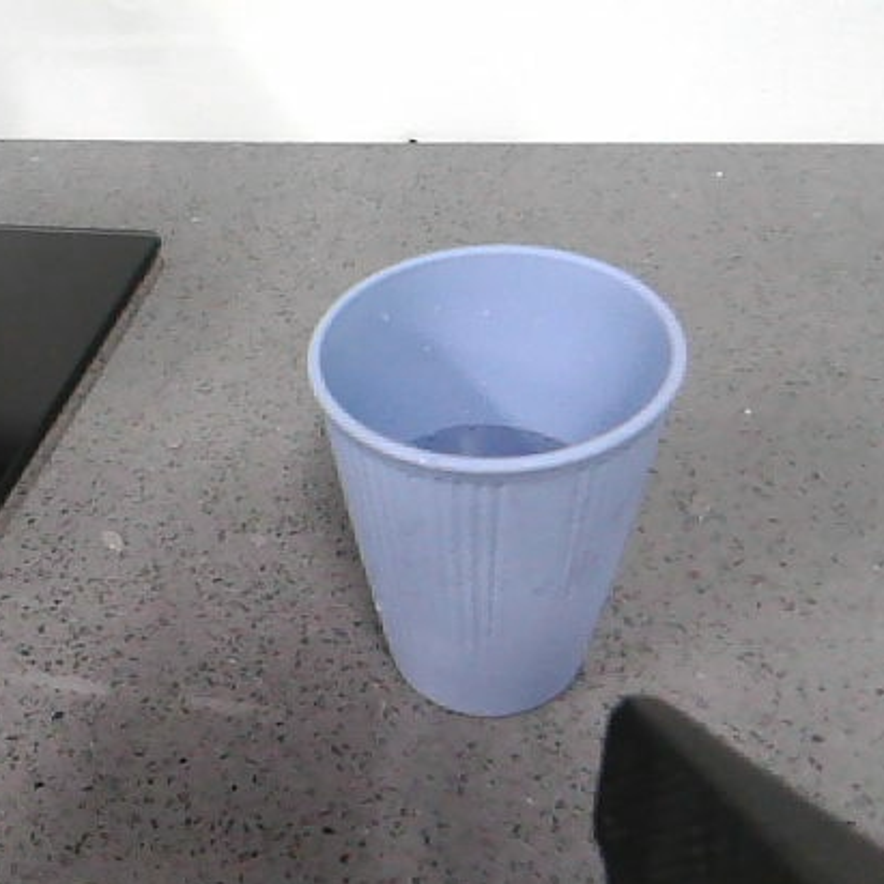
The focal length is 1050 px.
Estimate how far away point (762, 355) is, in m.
0.388
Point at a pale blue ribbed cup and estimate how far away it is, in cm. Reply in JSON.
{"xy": [500, 476], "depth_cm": 20.9}
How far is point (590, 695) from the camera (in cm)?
29.2
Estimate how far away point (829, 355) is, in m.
0.384
